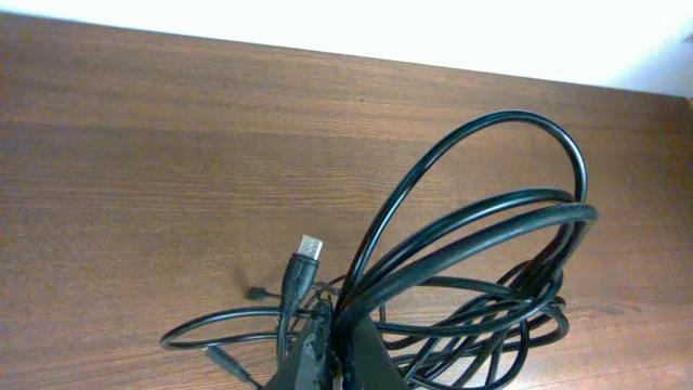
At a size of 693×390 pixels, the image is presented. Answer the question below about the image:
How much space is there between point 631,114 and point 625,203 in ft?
0.734

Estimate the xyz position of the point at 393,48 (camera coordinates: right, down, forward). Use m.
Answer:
(0.072, -0.230, 0.547)

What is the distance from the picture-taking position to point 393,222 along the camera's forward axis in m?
0.464

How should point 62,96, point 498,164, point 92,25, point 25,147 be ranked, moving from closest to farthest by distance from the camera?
point 25,147
point 62,96
point 92,25
point 498,164

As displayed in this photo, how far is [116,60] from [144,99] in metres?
0.066

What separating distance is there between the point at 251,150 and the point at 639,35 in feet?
2.134

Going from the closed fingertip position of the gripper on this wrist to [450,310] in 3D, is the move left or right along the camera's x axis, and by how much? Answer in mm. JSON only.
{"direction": "right", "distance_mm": 132}

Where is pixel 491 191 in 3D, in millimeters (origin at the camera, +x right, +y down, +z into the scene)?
(217, -7, 529)

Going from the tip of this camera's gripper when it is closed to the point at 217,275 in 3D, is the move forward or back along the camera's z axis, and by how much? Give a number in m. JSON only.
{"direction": "forward", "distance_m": 0.286}

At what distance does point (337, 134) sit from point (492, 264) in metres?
0.279

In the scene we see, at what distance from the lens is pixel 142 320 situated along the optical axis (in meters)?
0.347

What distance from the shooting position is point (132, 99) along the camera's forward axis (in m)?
0.424

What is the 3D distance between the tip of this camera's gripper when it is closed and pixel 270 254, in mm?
324

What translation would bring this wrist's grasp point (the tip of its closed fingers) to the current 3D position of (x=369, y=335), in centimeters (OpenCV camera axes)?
(0.6, -0.5, -2.2)

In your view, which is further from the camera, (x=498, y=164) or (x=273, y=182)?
(x=498, y=164)

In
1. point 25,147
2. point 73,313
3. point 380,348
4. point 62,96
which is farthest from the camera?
point 62,96

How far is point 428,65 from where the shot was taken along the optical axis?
0.586 metres

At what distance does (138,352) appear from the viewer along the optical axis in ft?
1.104

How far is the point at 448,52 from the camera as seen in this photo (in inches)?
22.35

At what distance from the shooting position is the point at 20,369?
1.013 feet

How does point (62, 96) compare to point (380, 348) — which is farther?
point (62, 96)

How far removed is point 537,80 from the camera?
655 mm

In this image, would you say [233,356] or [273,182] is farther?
[273,182]

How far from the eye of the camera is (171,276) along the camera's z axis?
1.209 feet

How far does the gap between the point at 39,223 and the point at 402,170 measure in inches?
16.52

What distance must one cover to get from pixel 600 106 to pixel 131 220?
2.675 ft

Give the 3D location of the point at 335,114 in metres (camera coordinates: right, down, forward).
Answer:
(-0.017, -0.115, 0.499)
